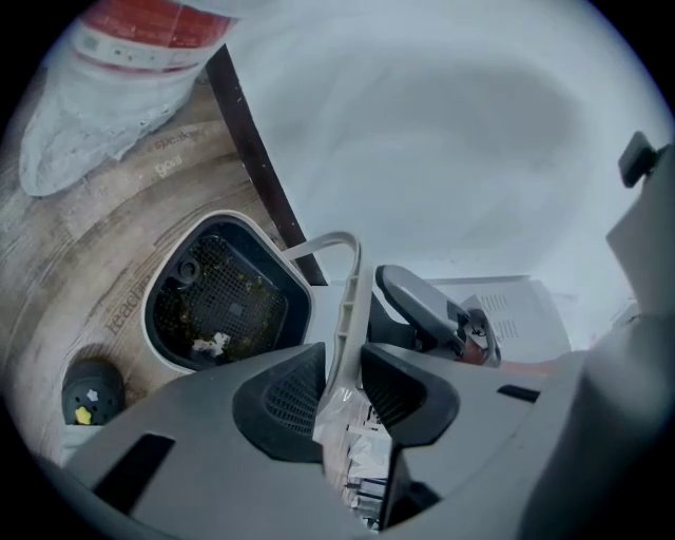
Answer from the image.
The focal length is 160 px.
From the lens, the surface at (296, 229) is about 17.9 inches away.
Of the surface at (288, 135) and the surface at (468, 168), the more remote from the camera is the surface at (288, 135).
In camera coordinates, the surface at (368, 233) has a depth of 16.3 inches.
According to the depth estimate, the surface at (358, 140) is 10.5 inches from the camera.
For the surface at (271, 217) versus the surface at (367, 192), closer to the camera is the surface at (367, 192).
